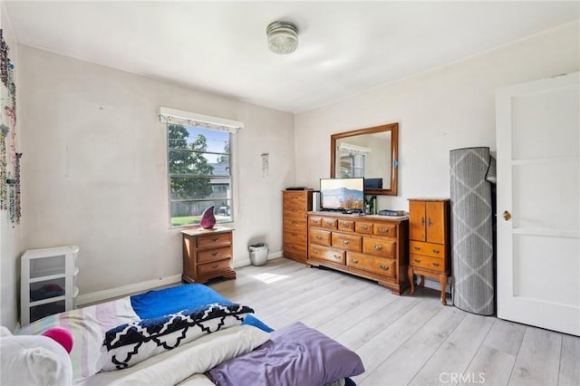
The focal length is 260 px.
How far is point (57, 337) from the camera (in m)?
1.152
